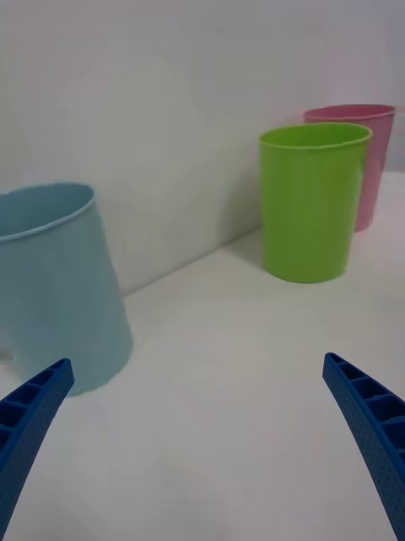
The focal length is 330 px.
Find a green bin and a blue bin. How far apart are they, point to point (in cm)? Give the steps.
Green bin: at (310, 201), depth ≈ 48.1 cm
Blue bin: at (55, 282), depth ≈ 33.3 cm
Gap across the image ≈ 32.6 cm
Depth gap = 48.1 - 33.3 = 14.8 cm
Distance = √(gap across the image² + depth gap²) = √(32.6² + 14.8²) = 35.8 cm
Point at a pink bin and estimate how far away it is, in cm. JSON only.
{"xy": [374, 169], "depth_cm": 61.9}
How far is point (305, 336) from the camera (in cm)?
45.9
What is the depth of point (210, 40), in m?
0.51
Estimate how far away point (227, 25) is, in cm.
51.8
